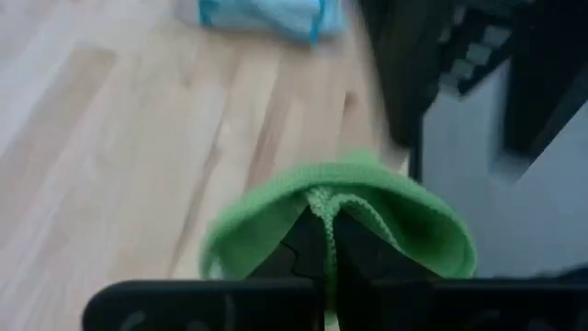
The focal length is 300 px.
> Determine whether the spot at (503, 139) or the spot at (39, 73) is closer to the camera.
The spot at (503, 139).
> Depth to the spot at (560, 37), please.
10.2 cm.
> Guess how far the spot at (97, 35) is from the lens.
35.6 cm.
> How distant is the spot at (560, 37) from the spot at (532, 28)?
1.3 cm.
